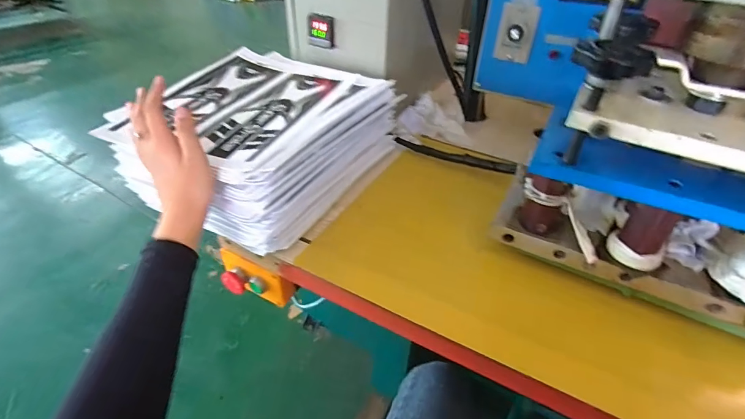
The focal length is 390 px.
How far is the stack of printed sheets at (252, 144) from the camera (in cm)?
58.9
